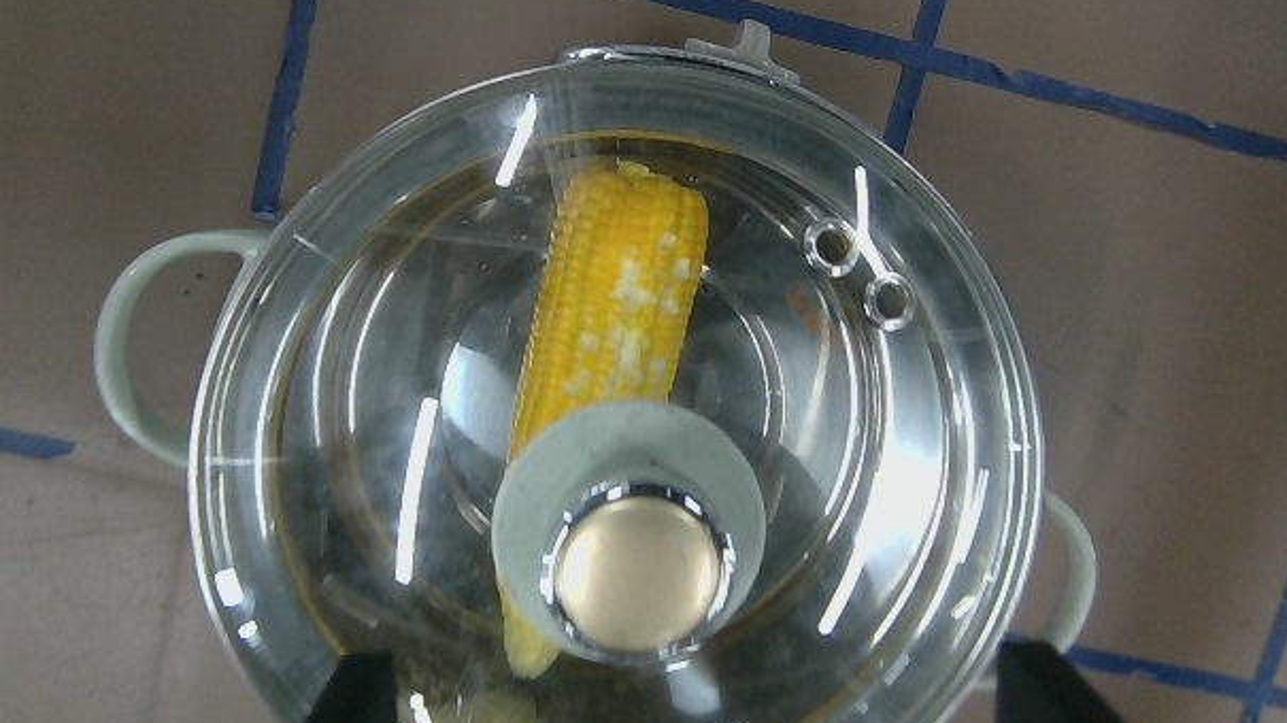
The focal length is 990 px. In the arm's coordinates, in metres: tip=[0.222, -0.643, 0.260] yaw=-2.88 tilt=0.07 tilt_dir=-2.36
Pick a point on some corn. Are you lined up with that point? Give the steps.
Corn: at (628, 234)
Going straight down, the gripper lands at: (653, 549)
Gap right in the picture ≈ 0.002 m
Gap up in the picture ≈ 0.071 m
Picture right, in the arm's axes = (cos(yaw), sin(yaw)) = (cos(-2.88), sin(-2.88)) = (-0.966, -0.259)
Picture up, in the arm's axes = (-sin(yaw), cos(yaw)) = (0.259, -0.966)
Move = gap right × picture right + gap up × picture up = 0.002 × (-0.966, -0.259) + 0.071 × (0.259, -0.966) = (0.016, -0.069) m
Target = tip + move = (0.222, -0.643) + (0.016, -0.069) = (0.238, -0.712) m
Distance to move = √(0.016² + (-0.069)²) = 0.071 m
Lined up (within 0.02 m)? 0.071 ≥ 0.02, so no
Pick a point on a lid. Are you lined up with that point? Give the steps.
Lid: at (700, 581)
Going straight down, the gripper lands at: (653, 549)
Gap right in the picture ≈ 0.010 m
Gap up in the picture ≈ -0.008 m
Picture right, in the arm's axes = (cos(yaw), sin(yaw)) = (cos(-2.88), sin(-2.88)) = (-0.966, -0.259)
Picture up, in the arm's axes = (-sin(yaw), cos(yaw)) = (0.259, -0.966)
Move = gap right × picture right + gap up × picture up = 0.010 × (-0.966, -0.259) + (-0.008) × (0.259, -0.966) = (-0.012, 0.005) m
Target = tip + move = (0.222, -0.643) + (-0.012, 0.005) = (0.210, -0.638) m
Distance to move = √((-0.012)² + 0.005²) = 0.013 m
Lined up (within 0.02 m)? 0.013 < 0.02, so yes
